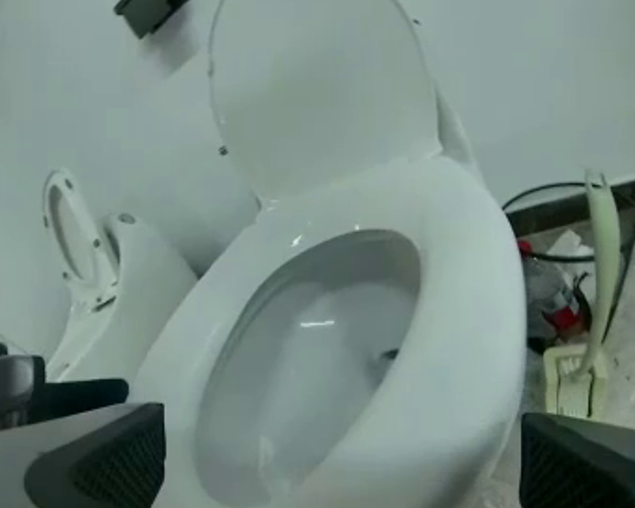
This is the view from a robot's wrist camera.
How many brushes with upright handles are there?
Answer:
There is one, standing in a holder on the right.
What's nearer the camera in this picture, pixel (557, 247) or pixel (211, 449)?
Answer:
pixel (211, 449)
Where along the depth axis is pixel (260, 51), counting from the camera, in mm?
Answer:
408
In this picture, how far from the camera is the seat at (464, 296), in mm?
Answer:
150
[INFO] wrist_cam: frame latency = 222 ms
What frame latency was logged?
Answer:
222 ms
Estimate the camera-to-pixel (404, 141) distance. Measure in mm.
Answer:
384
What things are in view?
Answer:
A white toilet with its lid up, another white fixture with a raised lid, a pale brush in a holder, a plastic bottle, a dark cable and parts of a gripper.
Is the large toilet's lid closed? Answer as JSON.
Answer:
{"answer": "no"}
